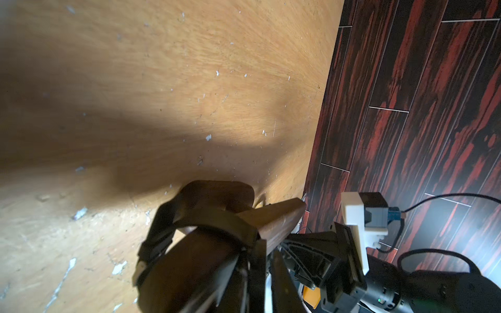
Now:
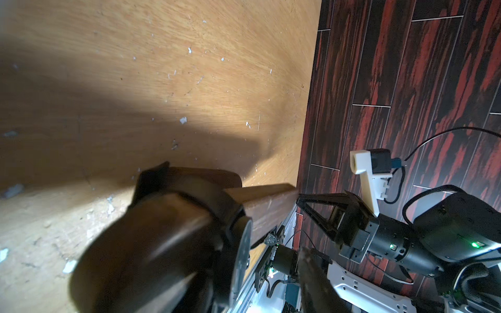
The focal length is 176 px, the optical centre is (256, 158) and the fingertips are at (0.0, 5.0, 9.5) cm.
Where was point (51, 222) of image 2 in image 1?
[105, 235]
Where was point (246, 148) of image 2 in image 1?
[261, 155]
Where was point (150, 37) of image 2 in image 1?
[185, 67]
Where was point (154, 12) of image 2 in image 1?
[189, 45]
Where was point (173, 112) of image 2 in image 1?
[200, 131]
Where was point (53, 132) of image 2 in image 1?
[109, 162]
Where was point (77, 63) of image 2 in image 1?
[128, 103]
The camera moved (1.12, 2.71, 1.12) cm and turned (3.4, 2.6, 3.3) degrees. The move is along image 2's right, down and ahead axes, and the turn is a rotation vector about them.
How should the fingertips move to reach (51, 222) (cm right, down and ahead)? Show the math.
Match in image 1: (105, 235)
Lens distortion: small
Corrected for the turn = (105, 235) rotated by (-3.4, -2.6, -3.3) degrees = (91, 261)
Disparity in x = 91 - 51 = 40 px
Pixels from centre = 91 - 256 = -165 px
Depth = (focal length × move right - pixels from centre × move ahead) / disparity = (176 × 1.12 - (-165) × 1.12) / 40 = (197.12 - (-184.8)) / 40 = 381.92 / 40 = 9.5 cm
Right of the camera ≈ -11.1 cm
Down from the camera ≈ 3.2 cm
From the fingertips = (right, down, depth) - fingertips = (-11.1, 3.2, 9.5) - (0.0, 5.0, 9.5) = (-11.1, -1.8, 0.0) cm
Would the fingertips close on that exact spot? no
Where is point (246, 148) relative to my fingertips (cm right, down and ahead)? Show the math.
Match in image 1: (261, 155)
Lens distortion: small
Corrected for the turn = (261, 155) rotated by (-3.4, -2.6, -3.3) degrees = (253, 165)
Disparity in y = 165 - 148 = 17 px
Pixels from centre = 165 - 158 = 7 px
Depth = (focal length × move down - pixels from centre × move ahead) / disparity = (176 × 2.71 - 7 × 1.12) / 17 = (476.96 - 7.84) / 17 = 469.12 / 17 = 27.6 cm
Right of the camera ≈ -1.5 cm
Down from the camera ≈ -1.4 cm
From the fingertips = (right, down, depth) - fingertips = (-1.5, -1.4, 27.6) - (0.0, 5.0, 9.5) = (-1.5, -6.4, 18.1) cm
Would the fingertips close on that exact spot? no
